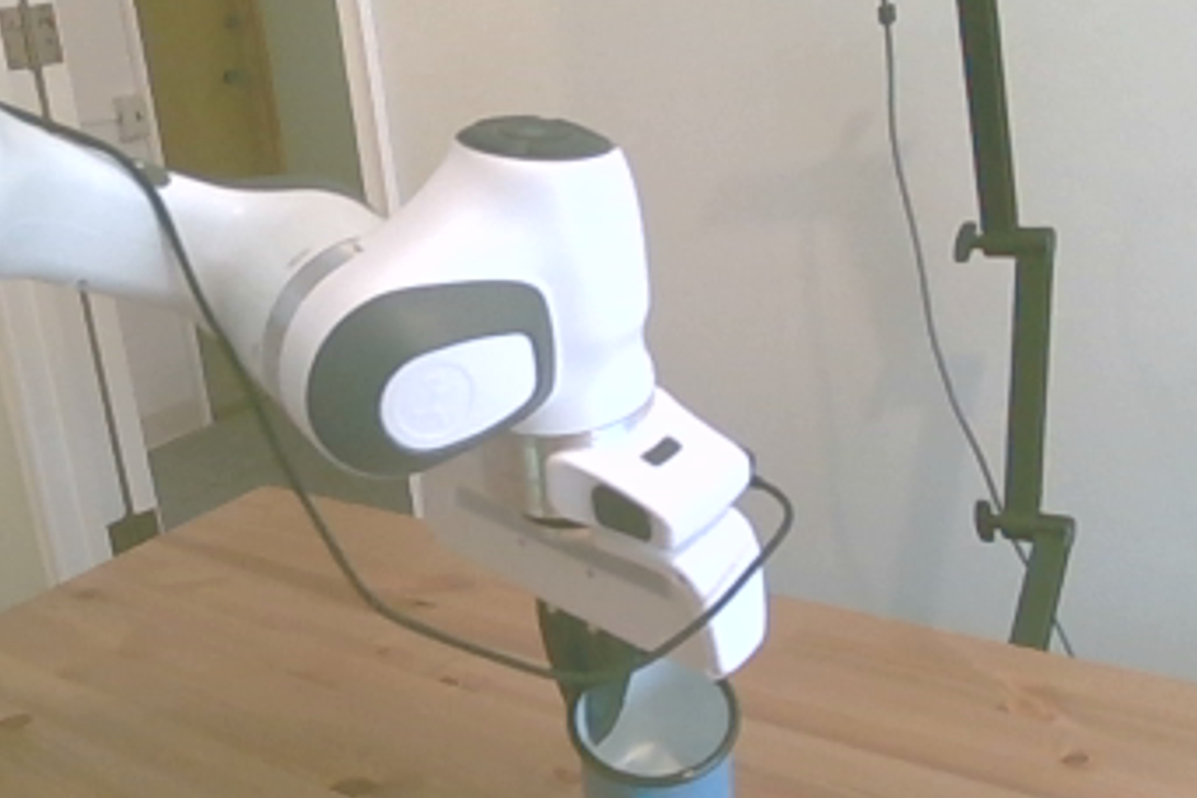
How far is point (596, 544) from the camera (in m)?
0.668
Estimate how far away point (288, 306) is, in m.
0.579
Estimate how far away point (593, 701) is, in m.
0.733
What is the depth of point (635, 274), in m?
0.603
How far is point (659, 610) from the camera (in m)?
0.651
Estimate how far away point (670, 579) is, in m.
0.640
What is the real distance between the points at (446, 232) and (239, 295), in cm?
10.9
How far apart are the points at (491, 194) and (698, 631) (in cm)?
22.6
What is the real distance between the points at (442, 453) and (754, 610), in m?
0.176
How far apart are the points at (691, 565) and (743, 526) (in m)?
0.037
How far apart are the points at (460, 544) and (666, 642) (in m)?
0.137
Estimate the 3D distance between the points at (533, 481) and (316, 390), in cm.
13.1
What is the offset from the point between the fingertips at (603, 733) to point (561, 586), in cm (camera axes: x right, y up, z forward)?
-2.7, 9.1, -6.2
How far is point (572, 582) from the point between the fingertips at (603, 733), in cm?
11.9
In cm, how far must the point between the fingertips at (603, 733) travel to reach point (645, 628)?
12.4
